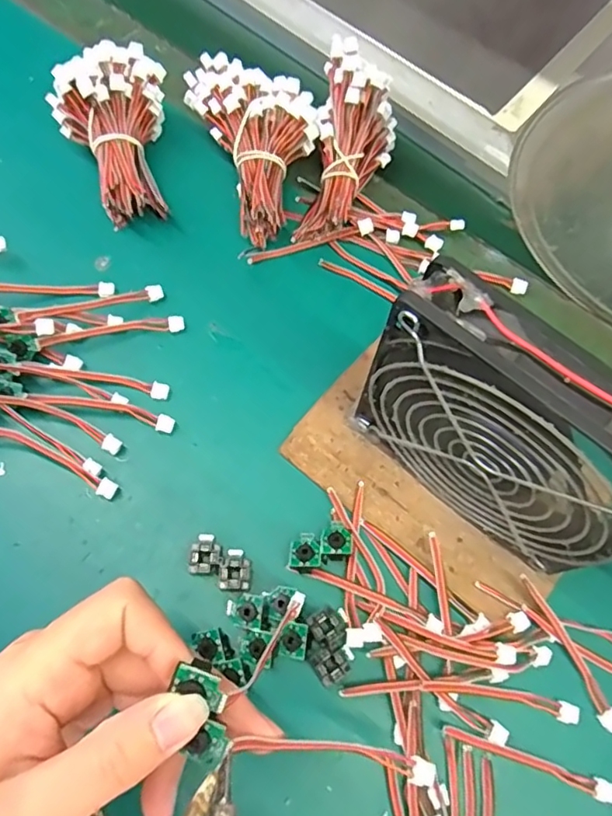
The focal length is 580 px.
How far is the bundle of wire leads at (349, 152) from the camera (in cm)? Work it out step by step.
Edge pixels: (353, 37), (315, 236)
True size ≈ 12.1 cm
Size in pixels = sqrt((353 - 315)^2 + (236 - 37)^2) = 203 px
Depth = focal length * true size / size in pixels = 580 * 12.1 / 203 = 34.6 cm
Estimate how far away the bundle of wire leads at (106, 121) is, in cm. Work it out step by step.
Edge pixels: (111, 40), (114, 227)
True size ≈ 10.8 cm
Size in pixels = sqrt((114 - 111)^2 + (227 - 40)^2) = 187 px
Depth = focal length * true size / size in pixels = 580 * 10.8 / 187 = 33.5 cm
